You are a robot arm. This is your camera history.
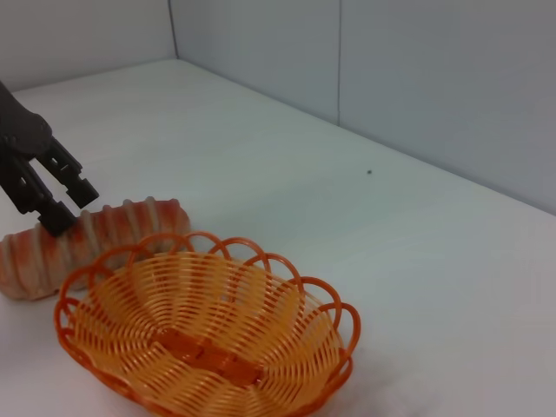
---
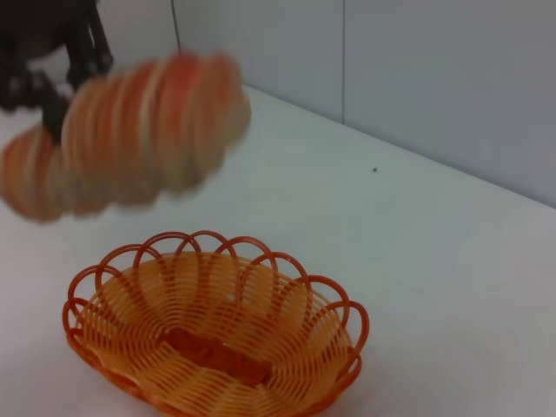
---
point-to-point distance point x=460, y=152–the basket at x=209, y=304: 0.29 meters
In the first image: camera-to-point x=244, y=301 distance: 0.33 meters
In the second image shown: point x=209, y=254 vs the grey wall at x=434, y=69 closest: Point x=209, y=254
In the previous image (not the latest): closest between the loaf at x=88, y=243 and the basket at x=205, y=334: The basket
